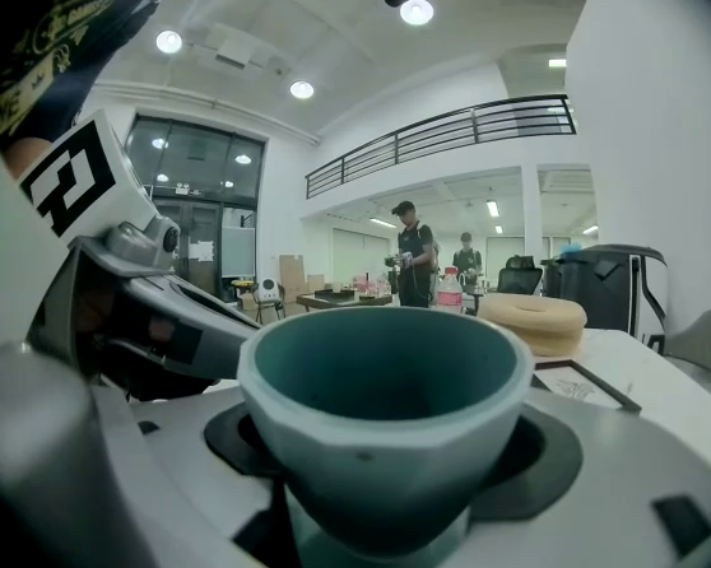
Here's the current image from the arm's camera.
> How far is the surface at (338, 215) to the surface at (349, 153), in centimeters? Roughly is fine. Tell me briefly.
Measured in 3D, the distance from the surface at (338, 215) to the surface at (349, 153) is 201 centimeters.
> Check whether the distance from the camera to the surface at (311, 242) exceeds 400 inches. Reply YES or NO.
NO
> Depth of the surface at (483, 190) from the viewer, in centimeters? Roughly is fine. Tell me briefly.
The z-distance from the camera to the surface at (483, 190) is 290 centimeters.
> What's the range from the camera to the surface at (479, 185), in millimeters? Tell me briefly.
The surface at (479, 185) appears at a camera distance of 2739 millimeters.
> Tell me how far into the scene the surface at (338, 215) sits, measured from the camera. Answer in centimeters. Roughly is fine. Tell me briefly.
The z-distance from the camera to the surface at (338, 215) is 588 centimeters.
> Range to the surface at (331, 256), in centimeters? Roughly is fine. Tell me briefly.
The depth of the surface at (331, 256) is 669 centimeters.
